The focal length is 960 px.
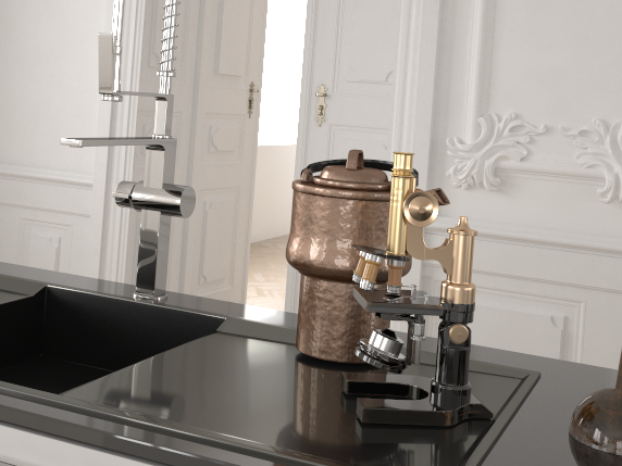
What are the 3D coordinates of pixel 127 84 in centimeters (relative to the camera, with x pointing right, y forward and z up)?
(-84, 432, 67)

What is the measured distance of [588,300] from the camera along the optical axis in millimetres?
3665

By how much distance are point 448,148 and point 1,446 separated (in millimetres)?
2956

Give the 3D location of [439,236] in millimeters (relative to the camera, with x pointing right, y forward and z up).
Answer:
(503, 3834, -8)

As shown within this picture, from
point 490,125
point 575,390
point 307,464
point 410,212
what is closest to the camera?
point 307,464

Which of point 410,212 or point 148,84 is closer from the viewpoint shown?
point 410,212

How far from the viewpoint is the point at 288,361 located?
1323 millimetres

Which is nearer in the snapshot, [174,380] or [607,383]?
[174,380]

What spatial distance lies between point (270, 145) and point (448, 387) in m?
7.26

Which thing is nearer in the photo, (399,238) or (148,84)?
(399,238)

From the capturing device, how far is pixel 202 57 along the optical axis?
4844 mm

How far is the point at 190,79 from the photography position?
482cm

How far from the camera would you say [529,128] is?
144 inches

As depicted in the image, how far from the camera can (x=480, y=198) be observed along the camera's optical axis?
378 centimetres

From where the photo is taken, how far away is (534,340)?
374 centimetres

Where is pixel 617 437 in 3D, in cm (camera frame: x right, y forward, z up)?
(32, 106, -21)

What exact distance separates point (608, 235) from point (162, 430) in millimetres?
2900

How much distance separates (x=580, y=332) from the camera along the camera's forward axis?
369 centimetres

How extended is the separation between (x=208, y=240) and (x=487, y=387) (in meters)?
3.93

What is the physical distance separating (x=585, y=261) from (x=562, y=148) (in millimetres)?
422

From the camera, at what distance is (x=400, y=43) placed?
383 cm

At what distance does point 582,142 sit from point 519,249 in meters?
0.47

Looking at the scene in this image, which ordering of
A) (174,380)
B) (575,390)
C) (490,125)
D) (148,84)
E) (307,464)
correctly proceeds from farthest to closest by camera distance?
(148,84) > (490,125) > (575,390) > (174,380) > (307,464)
